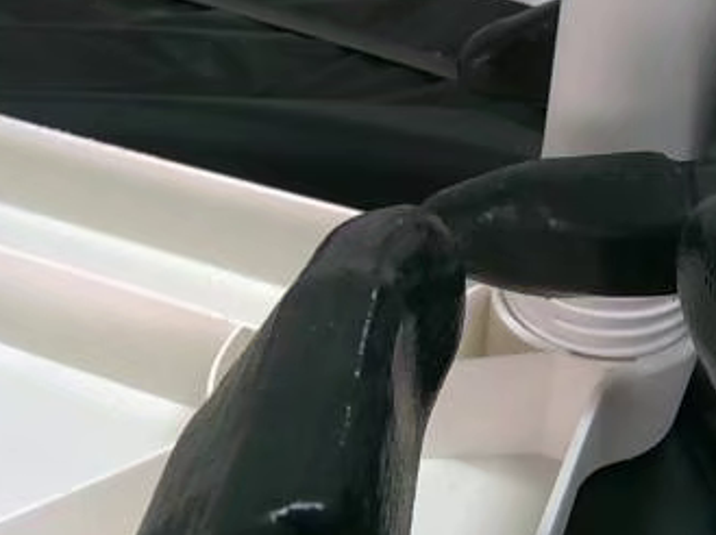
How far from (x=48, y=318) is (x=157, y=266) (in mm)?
32

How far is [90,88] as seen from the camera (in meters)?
0.364

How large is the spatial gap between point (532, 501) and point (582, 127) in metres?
0.091

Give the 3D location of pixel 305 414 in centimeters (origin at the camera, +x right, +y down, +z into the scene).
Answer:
(-0.4, 1.0, 6.4)

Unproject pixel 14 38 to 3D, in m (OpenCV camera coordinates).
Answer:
(-0.151, -0.103, 0.400)

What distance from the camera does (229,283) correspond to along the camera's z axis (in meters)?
0.266

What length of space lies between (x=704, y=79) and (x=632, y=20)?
2.1cm

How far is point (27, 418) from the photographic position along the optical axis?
0.238 metres

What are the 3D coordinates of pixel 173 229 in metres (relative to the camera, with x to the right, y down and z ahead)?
(-0.055, -0.012, 0.273)

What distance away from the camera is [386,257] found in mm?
82

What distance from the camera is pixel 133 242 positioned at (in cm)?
27.8

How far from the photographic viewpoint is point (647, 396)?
0.702 ft

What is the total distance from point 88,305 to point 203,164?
0.078 meters

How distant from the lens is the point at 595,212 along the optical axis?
0.155 meters

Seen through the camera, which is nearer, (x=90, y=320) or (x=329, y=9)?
(x=90, y=320)

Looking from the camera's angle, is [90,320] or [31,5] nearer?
[90,320]

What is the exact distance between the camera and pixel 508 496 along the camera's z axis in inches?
8.33

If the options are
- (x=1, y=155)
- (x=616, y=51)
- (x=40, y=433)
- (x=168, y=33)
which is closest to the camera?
(x=616, y=51)

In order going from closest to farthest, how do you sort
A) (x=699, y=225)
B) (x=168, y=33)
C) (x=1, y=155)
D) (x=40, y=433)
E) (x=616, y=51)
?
(x=699, y=225) → (x=616, y=51) → (x=40, y=433) → (x=1, y=155) → (x=168, y=33)

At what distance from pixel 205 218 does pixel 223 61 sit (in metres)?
0.143

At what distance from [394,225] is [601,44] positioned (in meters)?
0.112

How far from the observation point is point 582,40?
185 mm

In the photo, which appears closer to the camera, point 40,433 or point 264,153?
point 40,433
